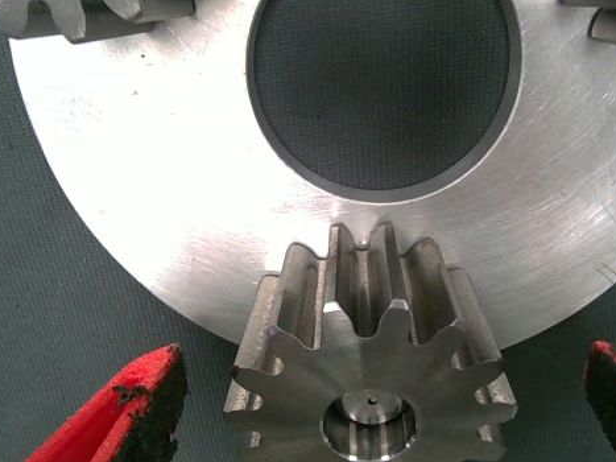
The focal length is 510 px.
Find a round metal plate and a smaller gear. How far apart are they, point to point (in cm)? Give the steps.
Round metal plate: pixel (161, 157), depth ≈ 9.8 cm
Smaller gear: pixel (369, 388), depth ≈ 8.4 cm
Difference across the image ≈ 5.7 cm
Depth difference = 9.8 - 8.4 = 1.4 cm
Straight-line distance = sqrt(difference across the image^2 + depth difference^2) = sqrt(5.7^2 + 1.4^2) = 5.9 cm
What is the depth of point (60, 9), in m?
0.06
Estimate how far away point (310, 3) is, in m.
0.09
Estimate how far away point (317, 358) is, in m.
0.08
